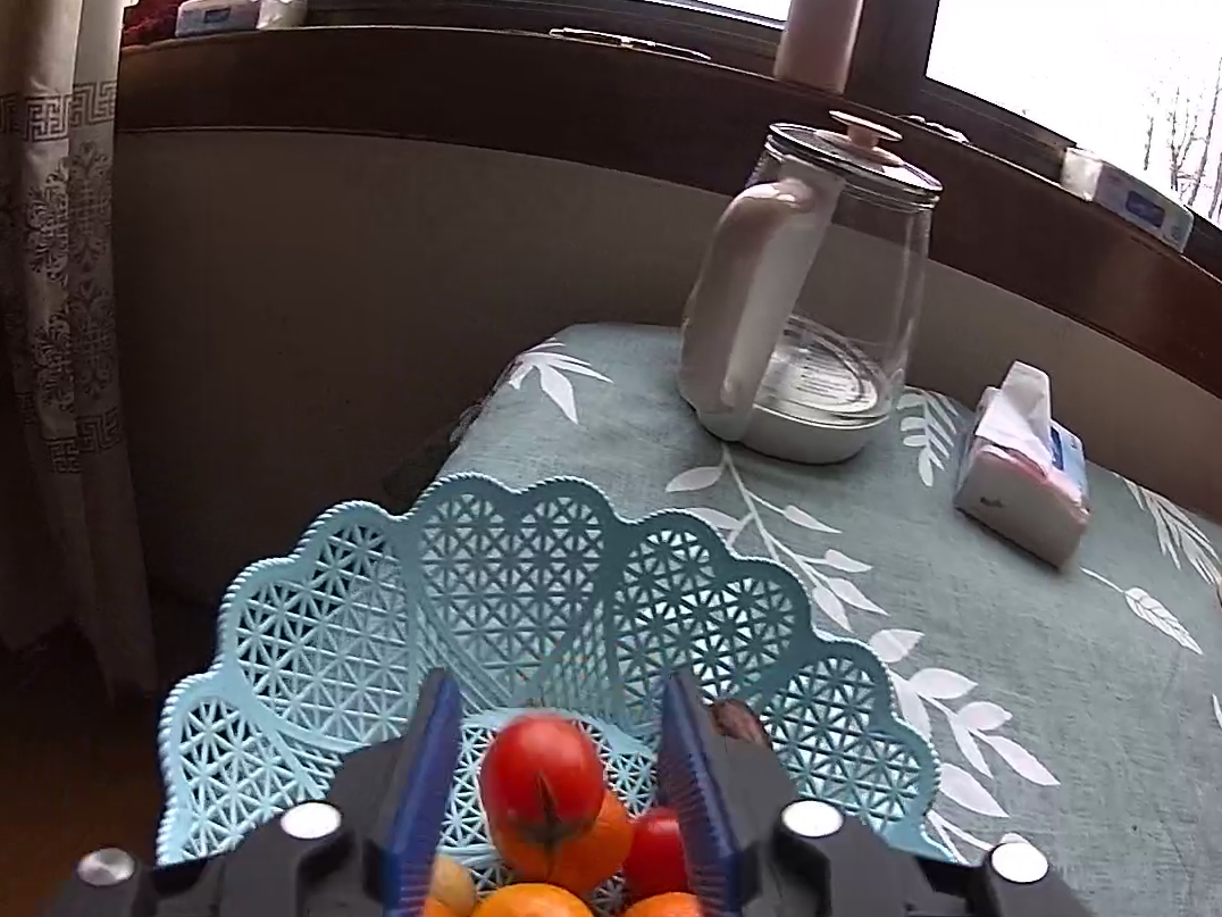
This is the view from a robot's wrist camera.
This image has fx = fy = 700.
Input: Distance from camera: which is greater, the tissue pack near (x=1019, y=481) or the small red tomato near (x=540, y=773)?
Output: the tissue pack
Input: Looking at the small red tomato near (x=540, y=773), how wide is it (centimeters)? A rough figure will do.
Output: 3 centimeters
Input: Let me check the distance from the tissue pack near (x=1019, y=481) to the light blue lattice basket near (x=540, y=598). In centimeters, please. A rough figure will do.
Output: 32 centimeters
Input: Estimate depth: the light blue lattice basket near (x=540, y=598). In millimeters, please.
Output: 240 millimeters
